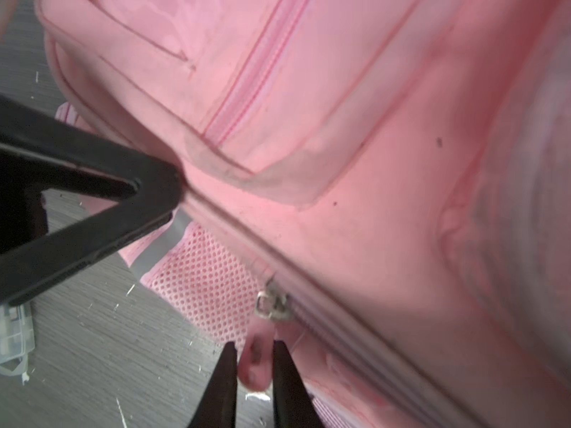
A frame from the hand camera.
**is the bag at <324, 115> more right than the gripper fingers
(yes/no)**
Yes

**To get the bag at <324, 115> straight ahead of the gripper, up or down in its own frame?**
Up

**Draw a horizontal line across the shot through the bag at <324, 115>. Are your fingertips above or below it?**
Below

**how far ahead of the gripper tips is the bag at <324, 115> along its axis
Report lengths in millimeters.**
~10mm

